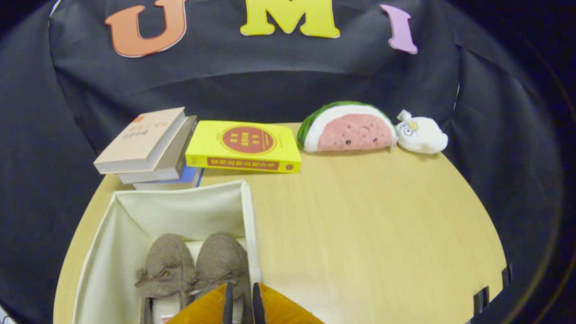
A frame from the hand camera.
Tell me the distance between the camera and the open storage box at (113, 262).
Approximately 6.5in
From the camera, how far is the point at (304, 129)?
Approximately 22.8in
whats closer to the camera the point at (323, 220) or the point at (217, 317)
The point at (217, 317)
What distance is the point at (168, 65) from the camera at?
Approximately 23.7in
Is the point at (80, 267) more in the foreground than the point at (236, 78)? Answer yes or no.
Yes
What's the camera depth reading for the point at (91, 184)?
Approximately 26.0in
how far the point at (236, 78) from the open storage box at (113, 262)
Approximately 28.7in
